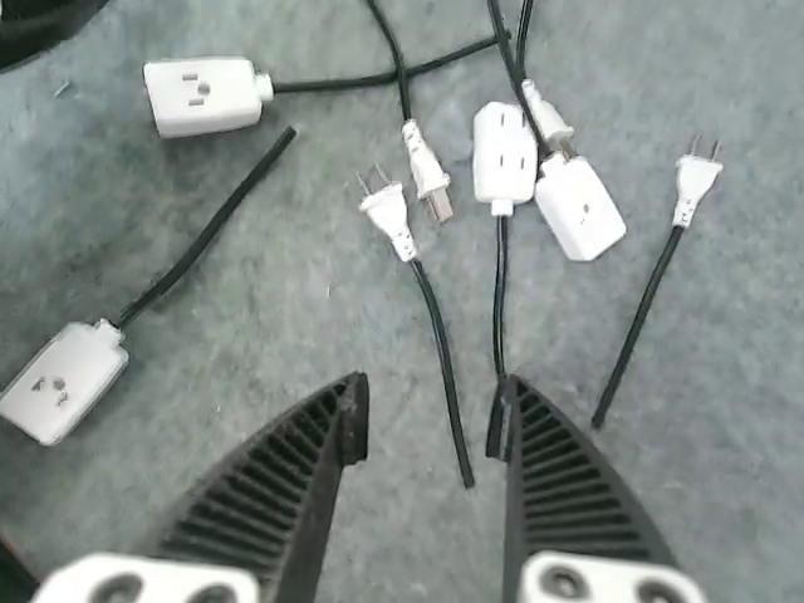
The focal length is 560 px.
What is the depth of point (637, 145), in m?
0.330
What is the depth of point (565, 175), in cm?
29.5
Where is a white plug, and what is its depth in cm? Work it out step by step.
Location: (59, 386)
Edges: (38, 353), (94, 403)
Apparent size = sqrt((94 - 38)**2 + (403 - 353)**2) = 75 px
Real size ~ 3.2 cm
Depth = focal length * real size / apparent size = 560 * 3.2 / 75 = 23.9 cm
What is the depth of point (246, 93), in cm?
27.2
